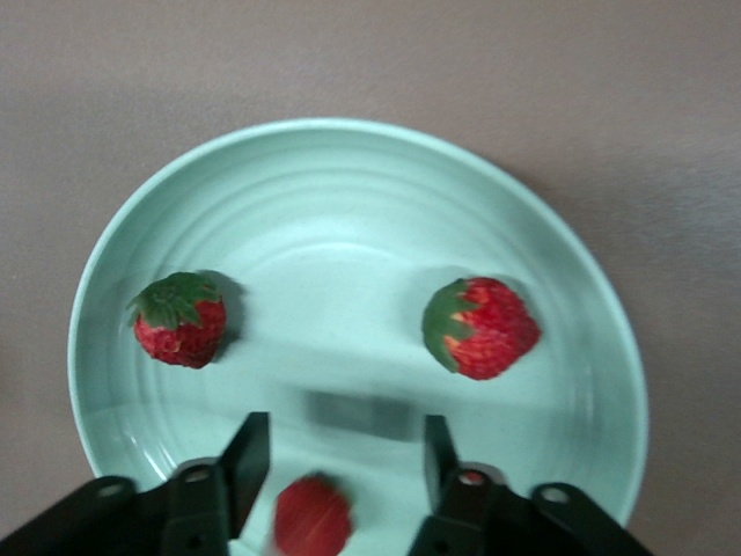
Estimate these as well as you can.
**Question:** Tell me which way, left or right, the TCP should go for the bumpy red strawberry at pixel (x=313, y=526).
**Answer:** left

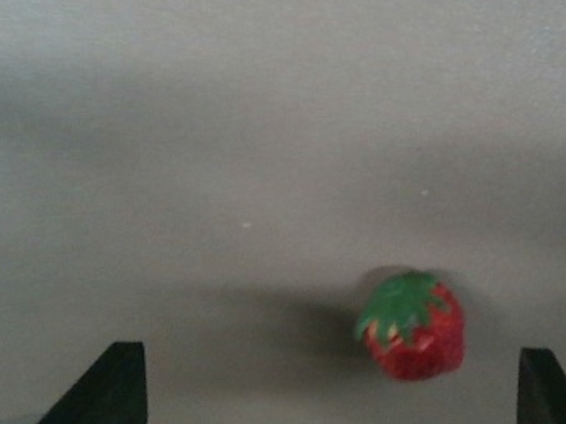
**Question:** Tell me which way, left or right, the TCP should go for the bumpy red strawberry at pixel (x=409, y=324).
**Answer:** right

